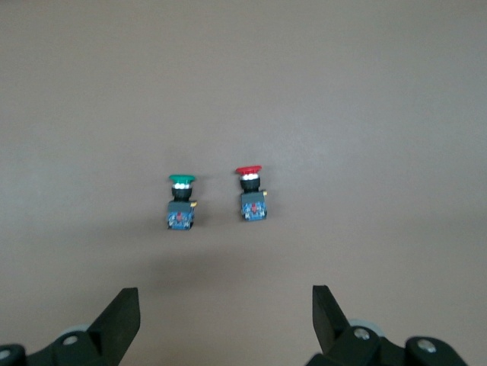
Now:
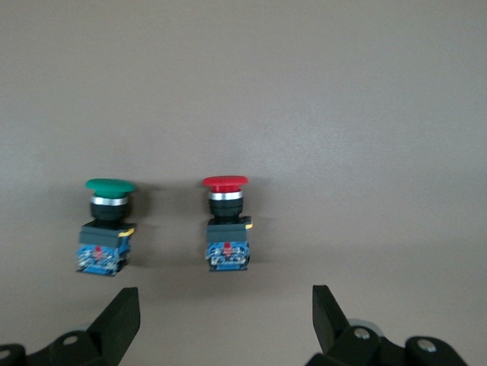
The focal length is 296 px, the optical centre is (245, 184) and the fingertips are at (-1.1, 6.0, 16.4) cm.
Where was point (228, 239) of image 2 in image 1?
[253, 202]
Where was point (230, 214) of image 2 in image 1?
[253, 187]
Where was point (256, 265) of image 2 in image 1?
[271, 218]
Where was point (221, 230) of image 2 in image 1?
[248, 197]
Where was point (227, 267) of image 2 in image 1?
[254, 218]
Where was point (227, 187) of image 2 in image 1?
[250, 172]
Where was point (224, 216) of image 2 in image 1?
[250, 188]
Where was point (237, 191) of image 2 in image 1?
[256, 174]
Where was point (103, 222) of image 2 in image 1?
[180, 198]
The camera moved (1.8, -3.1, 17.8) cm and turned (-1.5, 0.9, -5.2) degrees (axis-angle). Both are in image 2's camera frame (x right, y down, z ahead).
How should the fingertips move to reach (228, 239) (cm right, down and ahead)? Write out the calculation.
Match in image 1: (253, 202)
Lens distortion: small
Corrected for the turn = (253, 202) rotated by (1.5, -0.9, 5.2) degrees = (247, 195)
Shift in y = 195 - 239 = -44 px
Pixels from centre = 195 - 184 = 11 px
Depth = (focal length * move down - pixels from centre * move ahead) / shift = (296 * (-3.1) - 11 * 17.8) / (-44) = (-917.6 - 195.8) / (-44) = -1113.4 / (-44) = 25.3 cm
Right of the camera = (x - centre x) * depth / focal length = (228 - 245) * 25.3 / 296 = -1.5 cm
Down from the camera = (y - centre y) * depth / focal length = (239 - 184) * 25.3 / 296 = 4.7 cm
From the fingertips = (right, down, depth) - fingertips = (-1.5, 4.7, 25.3) - (-1.1, 6.0, 16.4) = (-0.4, -1.3, 8.9) cm
Between the fingers? no
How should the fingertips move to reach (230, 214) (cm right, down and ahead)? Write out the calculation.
Match in image 1: (253, 187)
Lens distortion: small
Corrected for the turn = (253, 187) rotated by (1.5, -0.9, 5.2) degrees = (248, 180)
Shift in y = 180 - 214 = -34 px
Pixels from centre = 180 - 184 = -4 px
Depth = (focal length * move down - pixels from centre * move ahead) / shift = (296 * (-3.1) - (-4) * 17.8) / (-34) = (-917.6 - (-71.2)) / (-34) = -846.4 / (-34) = 24.9 cm
Right of the camera = (x - centre x) * depth / focal length = (230 - 245) * 24.9 / 296 = -1.3 cm
Down from the camera = (y - centre y) * depth / focal length = (214 - 184) * 24.9 / 296 = 2.5 cm
From the fingertips = (right, down, depth) - fingertips = (-1.3, 2.5, 24.9) - (-1.1, 6.0, 16.4) = (-0.2, -3.5, 8.5) cm
Between the fingers? no
